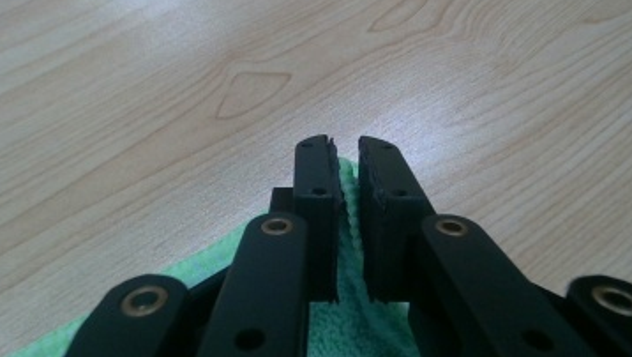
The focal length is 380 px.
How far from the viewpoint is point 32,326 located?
0.351 feet

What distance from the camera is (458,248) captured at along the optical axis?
6.8cm

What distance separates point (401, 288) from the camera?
0.084 metres

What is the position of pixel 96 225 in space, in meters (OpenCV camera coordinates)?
(-0.068, 0.014, 0.118)

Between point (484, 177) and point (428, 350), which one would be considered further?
point (484, 177)

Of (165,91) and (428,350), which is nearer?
(428,350)

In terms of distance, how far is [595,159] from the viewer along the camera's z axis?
5.31 inches

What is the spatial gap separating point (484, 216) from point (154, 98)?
0.120 m

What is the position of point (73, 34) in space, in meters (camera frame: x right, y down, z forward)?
(-0.092, -0.054, 0.144)

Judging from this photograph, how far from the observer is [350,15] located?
153 mm

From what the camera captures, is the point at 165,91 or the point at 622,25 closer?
the point at 165,91

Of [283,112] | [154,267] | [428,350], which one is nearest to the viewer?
[428,350]

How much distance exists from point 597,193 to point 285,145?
10.8cm

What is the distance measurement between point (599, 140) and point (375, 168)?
0.101m

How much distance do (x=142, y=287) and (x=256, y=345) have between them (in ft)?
0.078

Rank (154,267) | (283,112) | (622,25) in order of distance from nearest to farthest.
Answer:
(154,267) → (283,112) → (622,25)

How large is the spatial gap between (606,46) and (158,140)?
178mm

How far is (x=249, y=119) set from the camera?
134 mm

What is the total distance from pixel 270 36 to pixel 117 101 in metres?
0.061

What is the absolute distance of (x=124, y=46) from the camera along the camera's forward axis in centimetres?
14.3

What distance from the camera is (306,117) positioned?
0.135 meters

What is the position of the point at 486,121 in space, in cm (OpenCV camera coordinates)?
(6.2, -2.1, 13.8)

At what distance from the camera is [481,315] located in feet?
0.175
